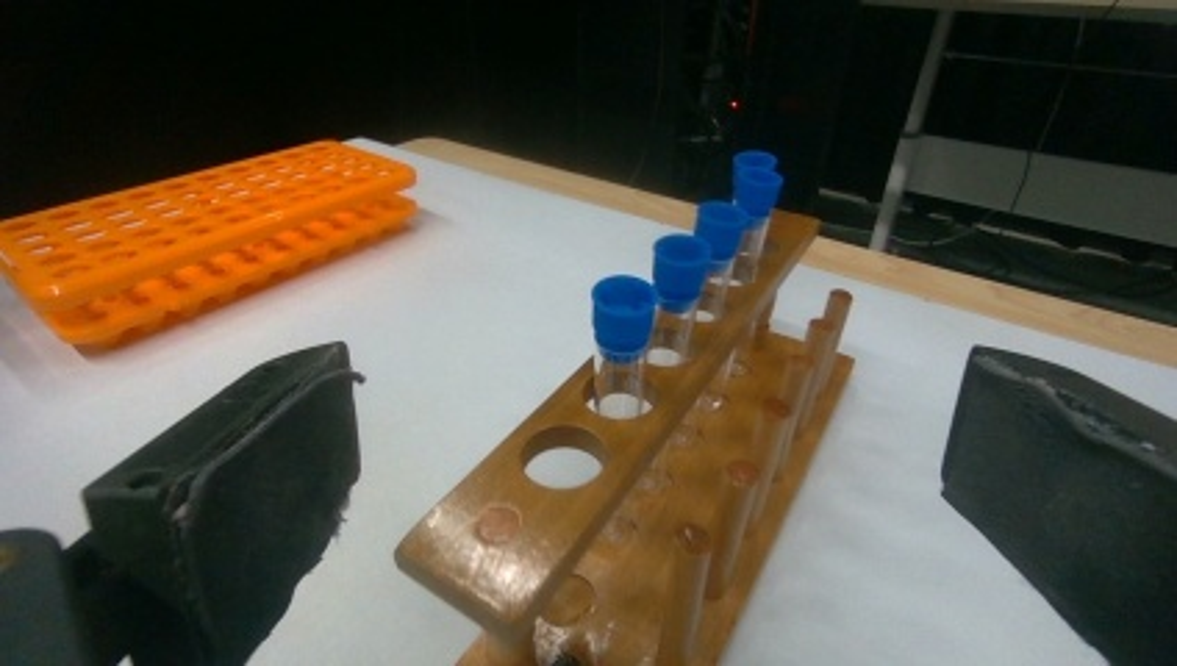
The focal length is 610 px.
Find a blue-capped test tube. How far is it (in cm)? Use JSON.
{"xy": [623, 292], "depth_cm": 15.8}
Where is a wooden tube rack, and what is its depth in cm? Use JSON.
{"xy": [598, 573], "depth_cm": 21.1}
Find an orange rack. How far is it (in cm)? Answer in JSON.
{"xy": [123, 259], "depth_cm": 33.8}
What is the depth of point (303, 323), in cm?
36.9
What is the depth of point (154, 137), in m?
1.04
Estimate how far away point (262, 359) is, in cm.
33.8
